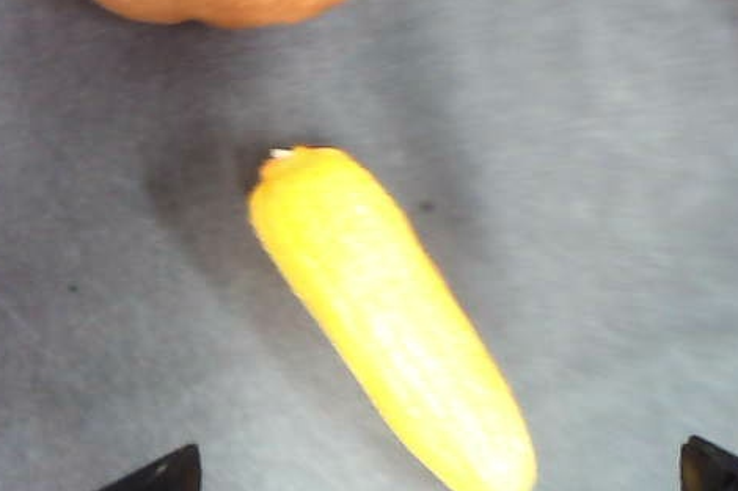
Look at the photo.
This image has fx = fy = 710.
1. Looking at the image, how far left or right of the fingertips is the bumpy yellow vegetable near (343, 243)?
It comes to 2.9 centimetres left.
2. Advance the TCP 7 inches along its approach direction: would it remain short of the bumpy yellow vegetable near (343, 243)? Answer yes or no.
no
